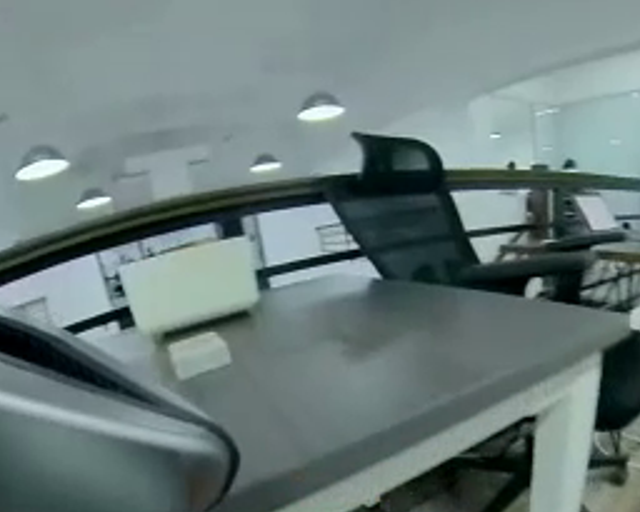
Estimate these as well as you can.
Let me know the depth of the surface at (526, 348). Measure in cm. Use a full sentence.
Answer:
The surface at (526, 348) lies at roughly 27.5 cm from the camera.
Estimate the distance between the camera and the surface at (183, 168). Measure in cm. Use a full sentence.
Answer:
The surface at (183, 168) appears at a camera distance of 587.7 cm.
I need to know: is the surface at (341, 303) nearer the camera than the surface at (476, 41) is? (yes/no)
Answer:
Yes.
Between the surface at (296, 201) and the surface at (121, 126), which is at greater depth? Use a full sentence.
Answer:
In this photo, of the surface at (296, 201) and the surface at (121, 126), the more distant one is the surface at (121, 126).
